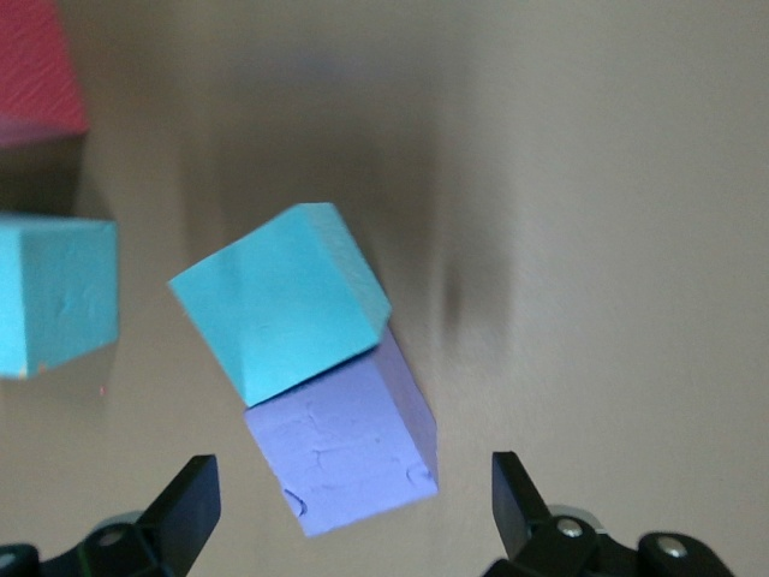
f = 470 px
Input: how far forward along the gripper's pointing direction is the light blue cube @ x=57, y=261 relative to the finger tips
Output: 4.5 cm
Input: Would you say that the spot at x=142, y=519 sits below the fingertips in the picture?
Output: yes
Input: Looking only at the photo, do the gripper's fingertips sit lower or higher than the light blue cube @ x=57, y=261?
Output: lower
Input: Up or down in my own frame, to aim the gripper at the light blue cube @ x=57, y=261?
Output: up
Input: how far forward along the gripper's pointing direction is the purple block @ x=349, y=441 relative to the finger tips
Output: 2.2 cm
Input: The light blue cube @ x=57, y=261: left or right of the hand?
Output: left
